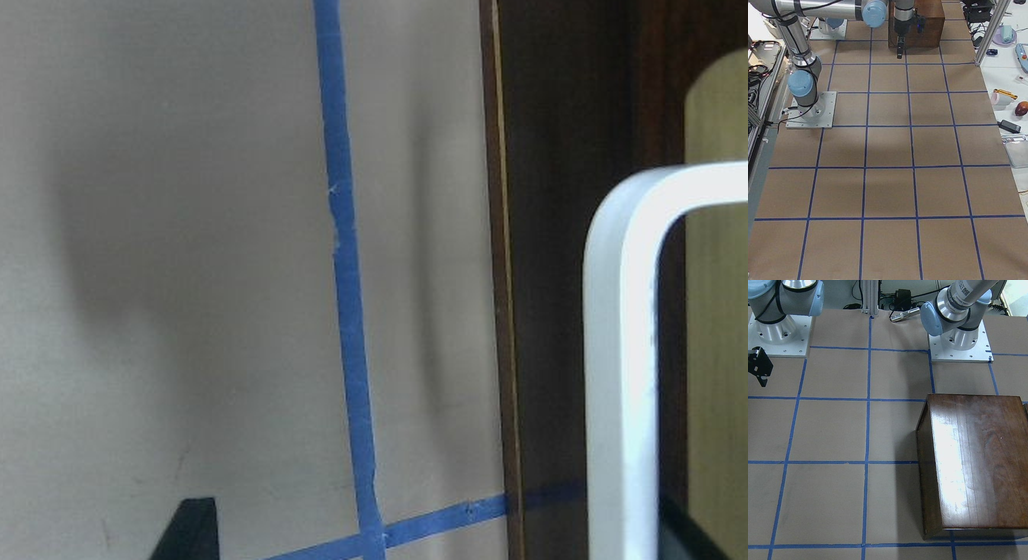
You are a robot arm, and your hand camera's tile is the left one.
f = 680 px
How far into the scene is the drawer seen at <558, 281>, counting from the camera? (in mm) 250
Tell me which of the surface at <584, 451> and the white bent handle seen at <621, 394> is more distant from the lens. surface at <584, 451>
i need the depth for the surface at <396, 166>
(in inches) 10.8
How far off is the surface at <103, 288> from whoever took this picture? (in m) 0.245
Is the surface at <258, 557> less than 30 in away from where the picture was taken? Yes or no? Yes
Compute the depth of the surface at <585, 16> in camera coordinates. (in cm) 21.3
